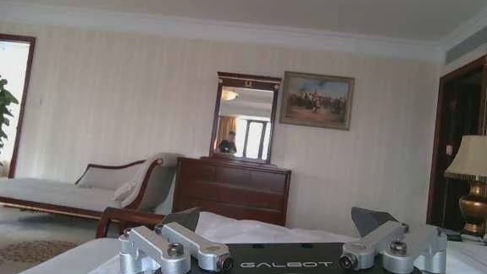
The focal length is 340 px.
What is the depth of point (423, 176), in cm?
361.7
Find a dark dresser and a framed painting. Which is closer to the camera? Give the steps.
Dark dresser: at (240, 190), depth ≈ 328.4 cm
Framed painting: at (318, 101), depth ≈ 373.6 cm
Comparison: 328.4 < 373.6
Answer: dark dresser
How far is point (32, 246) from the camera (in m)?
2.688
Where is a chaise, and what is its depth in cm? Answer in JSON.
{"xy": [136, 186], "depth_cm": 311.4}
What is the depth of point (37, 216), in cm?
356.0
